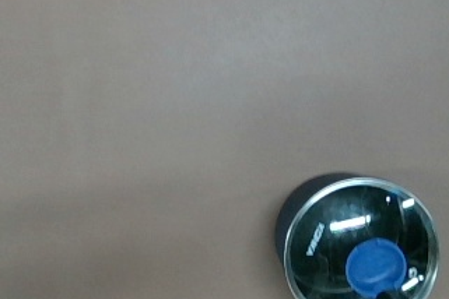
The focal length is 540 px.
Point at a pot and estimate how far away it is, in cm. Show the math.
Position in the image: (360, 252)
Opposite edges: (277, 253), (438, 253)
Size in pixels = 438 - 277 = 161 px
Physical size ≈ 17.3 cm
Distance = focal length * physical size / size in pixels = 540 * 17.3 / 161 = 58.0 cm
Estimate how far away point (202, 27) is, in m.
0.663
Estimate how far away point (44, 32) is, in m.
0.664
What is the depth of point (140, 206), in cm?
67.4
